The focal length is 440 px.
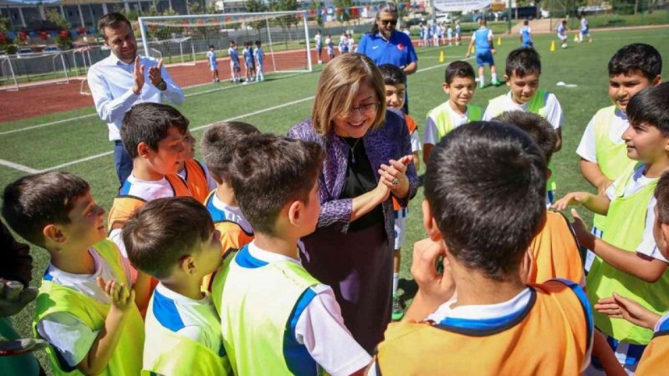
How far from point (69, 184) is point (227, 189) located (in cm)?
80

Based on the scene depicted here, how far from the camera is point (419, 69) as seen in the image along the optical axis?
803 inches

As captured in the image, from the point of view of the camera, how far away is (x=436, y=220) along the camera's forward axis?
1244 millimetres

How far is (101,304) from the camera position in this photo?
1990mm

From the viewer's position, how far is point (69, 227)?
204 cm

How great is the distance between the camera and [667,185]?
175 centimetres

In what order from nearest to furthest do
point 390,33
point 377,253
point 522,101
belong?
point 377,253 < point 522,101 < point 390,33

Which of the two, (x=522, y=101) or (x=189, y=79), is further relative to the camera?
(x=189, y=79)

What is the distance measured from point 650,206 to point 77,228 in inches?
107

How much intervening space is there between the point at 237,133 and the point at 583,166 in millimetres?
2672

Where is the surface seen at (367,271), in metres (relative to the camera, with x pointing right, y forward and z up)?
(0.20, 2.65, -0.50)

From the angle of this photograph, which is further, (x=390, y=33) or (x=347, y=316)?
(x=390, y=33)

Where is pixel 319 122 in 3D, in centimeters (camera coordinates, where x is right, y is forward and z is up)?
(-9, 246, 37)

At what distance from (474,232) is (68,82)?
32646 mm

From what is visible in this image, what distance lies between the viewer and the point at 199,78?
25.2m

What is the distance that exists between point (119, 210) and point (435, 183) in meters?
2.05

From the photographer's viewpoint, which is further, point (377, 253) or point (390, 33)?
point (390, 33)

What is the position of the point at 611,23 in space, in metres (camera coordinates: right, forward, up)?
(25.44, 40.44, 15.11)

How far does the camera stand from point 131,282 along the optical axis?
2336 mm

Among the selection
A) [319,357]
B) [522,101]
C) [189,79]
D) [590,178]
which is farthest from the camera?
[189,79]

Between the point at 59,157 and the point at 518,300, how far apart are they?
10120 mm

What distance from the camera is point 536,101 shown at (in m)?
4.07

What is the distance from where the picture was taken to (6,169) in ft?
27.7
